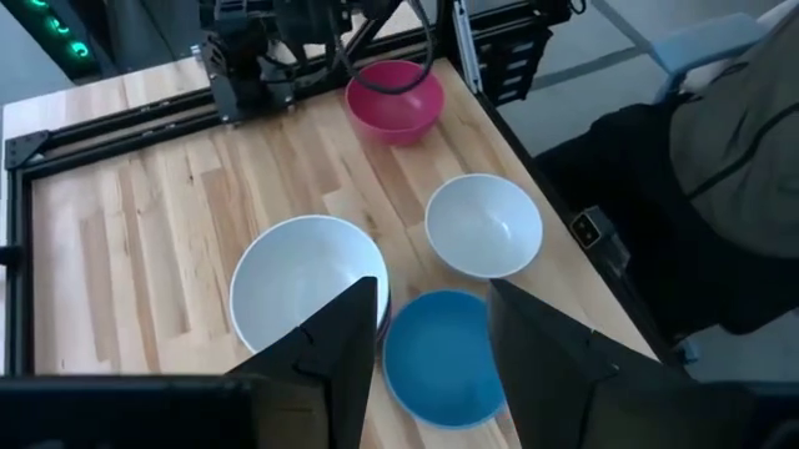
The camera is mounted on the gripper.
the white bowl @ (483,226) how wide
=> 15.1 centimeters
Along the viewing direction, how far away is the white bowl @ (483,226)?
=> 58.4 centimeters
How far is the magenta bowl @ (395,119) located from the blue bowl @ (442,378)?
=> 42.3 centimeters
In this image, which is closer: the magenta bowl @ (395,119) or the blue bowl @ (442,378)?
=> the blue bowl
